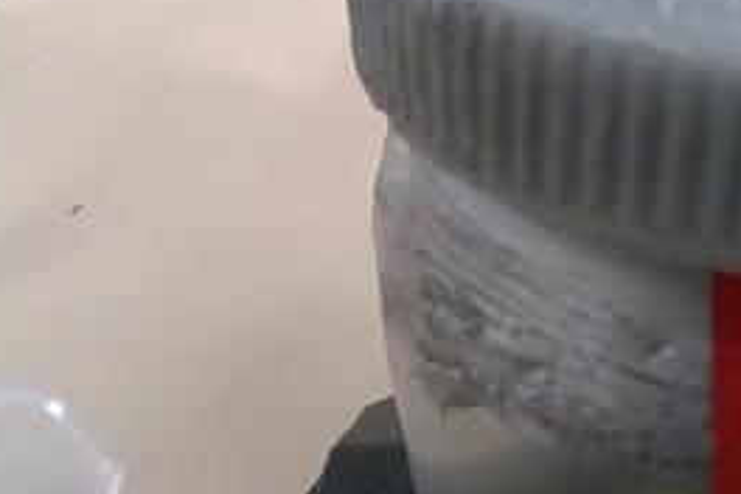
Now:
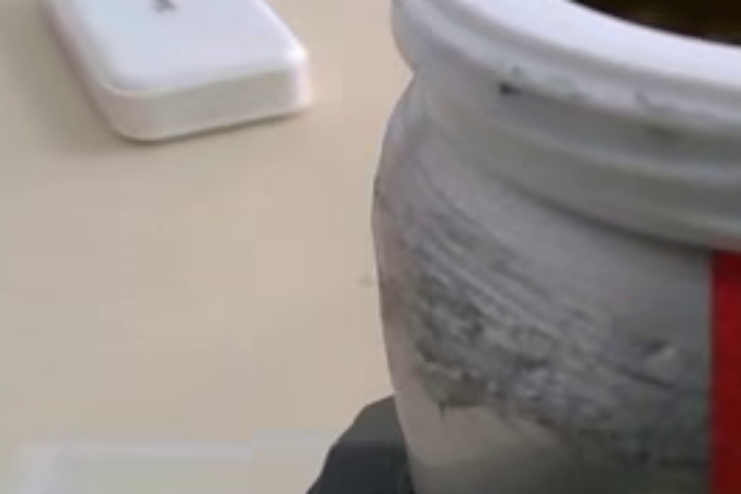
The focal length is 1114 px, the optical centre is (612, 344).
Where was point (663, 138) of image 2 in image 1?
moved
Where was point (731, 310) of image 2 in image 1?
moved
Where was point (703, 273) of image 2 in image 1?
moved
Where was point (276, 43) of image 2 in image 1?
out of view
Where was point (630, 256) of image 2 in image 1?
moved
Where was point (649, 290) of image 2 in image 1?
moved
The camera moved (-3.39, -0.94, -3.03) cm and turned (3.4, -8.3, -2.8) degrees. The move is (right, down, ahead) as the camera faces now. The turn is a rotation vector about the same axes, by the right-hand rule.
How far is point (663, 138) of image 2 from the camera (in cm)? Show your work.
Same point in image 1: it moved, so can't triangulate
Estimated depth ≈ 5.0 cm
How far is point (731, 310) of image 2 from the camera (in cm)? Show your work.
Same point in image 1: it moved, so can't triangulate
Estimated depth ≈ 5.2 cm
